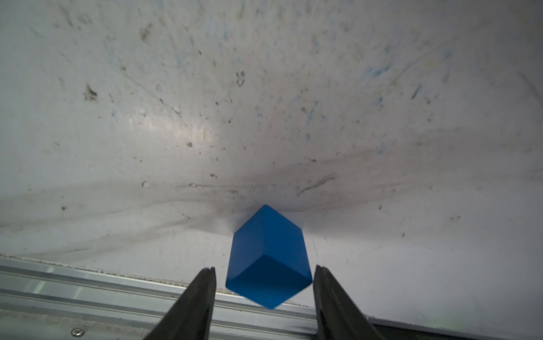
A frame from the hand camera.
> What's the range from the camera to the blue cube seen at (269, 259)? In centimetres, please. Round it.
8 cm
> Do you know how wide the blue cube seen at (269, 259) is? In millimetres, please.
45 mm
